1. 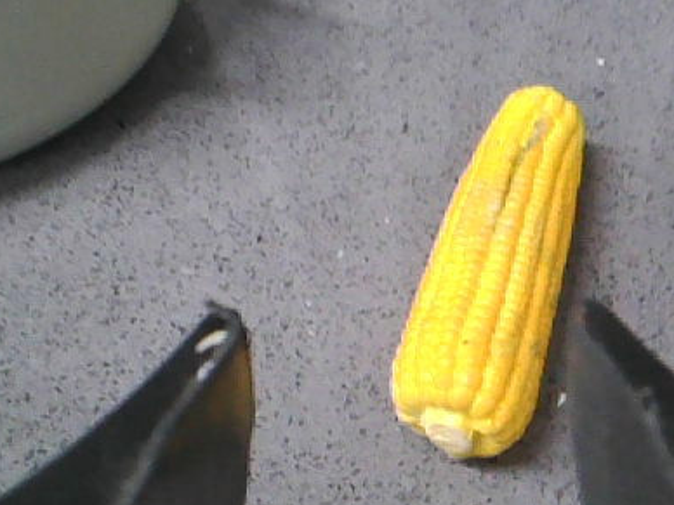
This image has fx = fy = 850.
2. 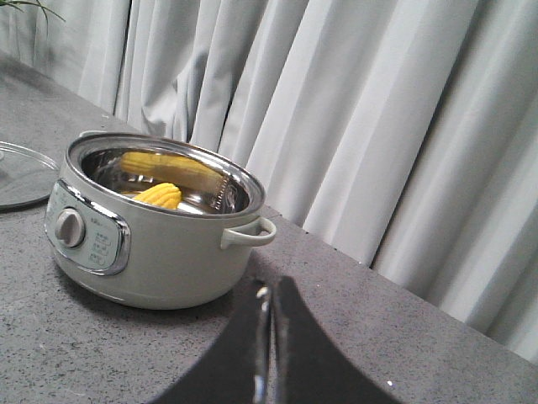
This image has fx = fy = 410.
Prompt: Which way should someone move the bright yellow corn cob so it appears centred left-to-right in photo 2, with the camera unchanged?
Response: Right.

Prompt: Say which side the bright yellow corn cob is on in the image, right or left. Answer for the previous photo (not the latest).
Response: Right.

